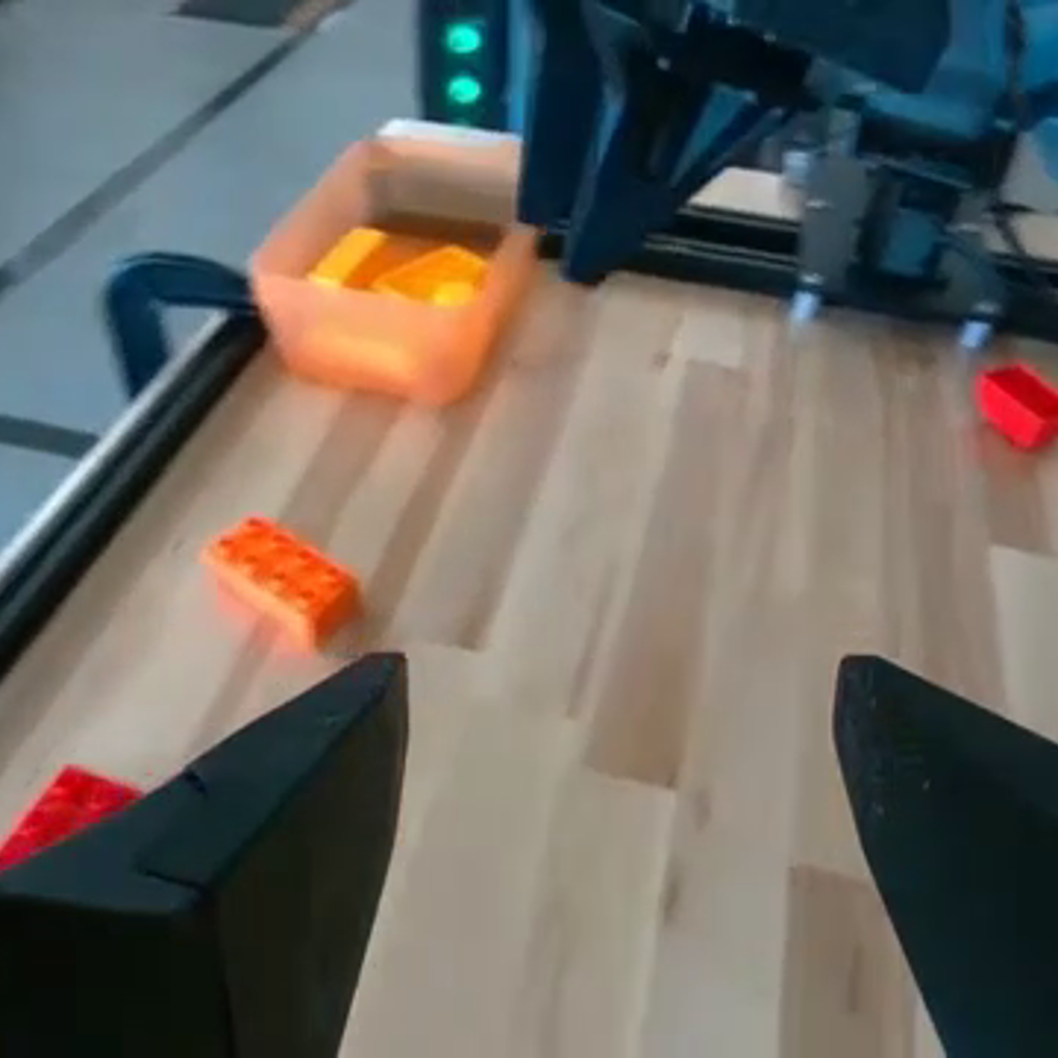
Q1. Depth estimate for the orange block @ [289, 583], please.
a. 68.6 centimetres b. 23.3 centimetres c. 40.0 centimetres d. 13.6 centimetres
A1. c

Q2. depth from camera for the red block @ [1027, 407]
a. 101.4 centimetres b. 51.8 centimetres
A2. b

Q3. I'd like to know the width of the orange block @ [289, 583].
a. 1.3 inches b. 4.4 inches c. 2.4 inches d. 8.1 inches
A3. a

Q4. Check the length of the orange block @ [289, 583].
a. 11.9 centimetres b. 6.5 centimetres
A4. b

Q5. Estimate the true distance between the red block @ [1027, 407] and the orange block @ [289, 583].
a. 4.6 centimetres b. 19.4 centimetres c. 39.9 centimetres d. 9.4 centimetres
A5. c

